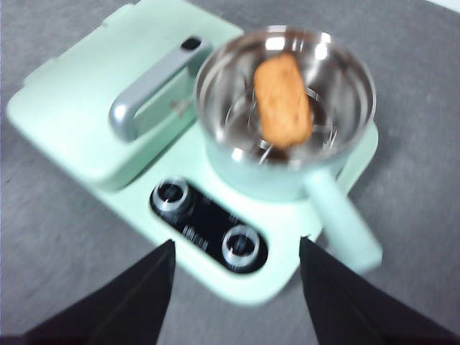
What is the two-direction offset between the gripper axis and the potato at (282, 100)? Right: 3.9 cm and up: 2.8 cm
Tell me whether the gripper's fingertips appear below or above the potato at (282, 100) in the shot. Below
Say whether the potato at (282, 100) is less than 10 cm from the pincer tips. No
